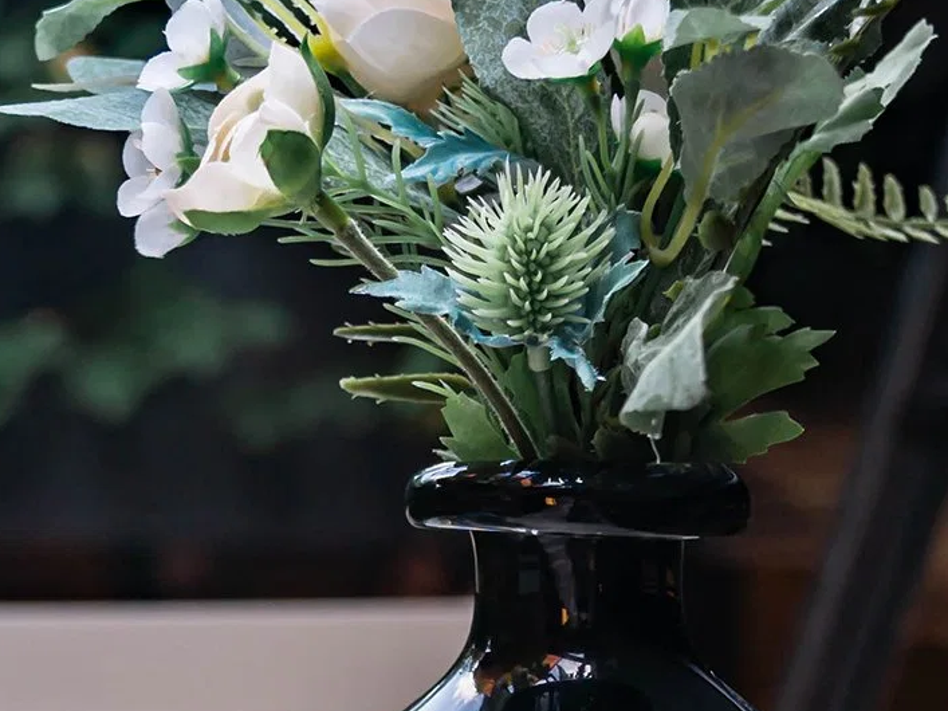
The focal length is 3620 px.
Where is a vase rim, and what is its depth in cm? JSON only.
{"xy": [582, 501], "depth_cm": 63.2}
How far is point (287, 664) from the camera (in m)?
1.55
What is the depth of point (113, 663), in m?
1.56
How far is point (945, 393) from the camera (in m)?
1.42
